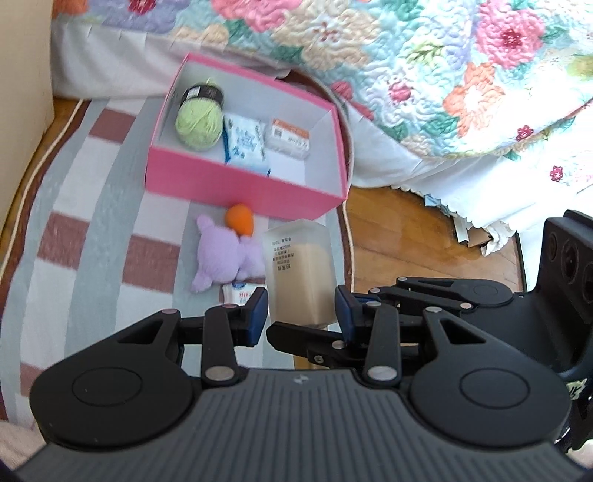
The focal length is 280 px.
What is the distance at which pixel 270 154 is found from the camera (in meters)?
0.47

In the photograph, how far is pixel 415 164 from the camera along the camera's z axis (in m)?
0.51

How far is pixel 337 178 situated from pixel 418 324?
345mm

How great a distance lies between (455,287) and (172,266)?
1.022 ft

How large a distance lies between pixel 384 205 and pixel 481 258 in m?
0.60

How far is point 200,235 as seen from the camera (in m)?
0.36

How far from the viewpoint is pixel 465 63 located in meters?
0.32

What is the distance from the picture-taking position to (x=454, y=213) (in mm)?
802

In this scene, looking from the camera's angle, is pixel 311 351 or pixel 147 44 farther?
pixel 147 44

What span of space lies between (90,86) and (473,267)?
1.14 metres

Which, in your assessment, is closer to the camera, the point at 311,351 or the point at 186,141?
the point at 311,351

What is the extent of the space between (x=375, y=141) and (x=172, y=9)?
427mm

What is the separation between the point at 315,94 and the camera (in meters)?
0.47

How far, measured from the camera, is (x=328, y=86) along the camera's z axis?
439 mm

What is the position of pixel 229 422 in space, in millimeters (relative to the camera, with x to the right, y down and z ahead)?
(-13, 38, 44)

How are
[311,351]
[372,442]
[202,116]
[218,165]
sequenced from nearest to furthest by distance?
[372,442] < [311,351] < [218,165] < [202,116]

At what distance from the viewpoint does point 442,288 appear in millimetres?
167

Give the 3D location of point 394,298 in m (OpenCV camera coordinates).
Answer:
(0.066, 0.046, 0.178)

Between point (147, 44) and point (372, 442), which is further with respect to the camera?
point (147, 44)

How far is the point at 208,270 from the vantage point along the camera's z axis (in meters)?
0.33

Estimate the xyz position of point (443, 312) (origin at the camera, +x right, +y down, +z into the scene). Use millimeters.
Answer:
(52, 29, 87)

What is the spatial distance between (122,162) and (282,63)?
0.31 meters

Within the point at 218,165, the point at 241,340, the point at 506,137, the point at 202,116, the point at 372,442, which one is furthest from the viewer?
the point at 506,137
